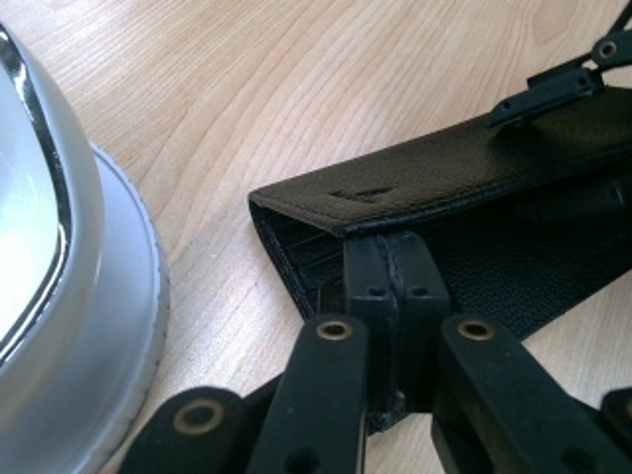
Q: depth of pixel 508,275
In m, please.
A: 0.174 meters
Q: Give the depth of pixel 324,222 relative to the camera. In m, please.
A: 0.103 meters
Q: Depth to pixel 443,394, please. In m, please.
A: 0.073 meters
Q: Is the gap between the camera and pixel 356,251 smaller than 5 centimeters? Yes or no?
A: no
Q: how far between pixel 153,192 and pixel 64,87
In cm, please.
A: 7.0 centimeters
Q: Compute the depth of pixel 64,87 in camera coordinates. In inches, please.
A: 7.9 inches
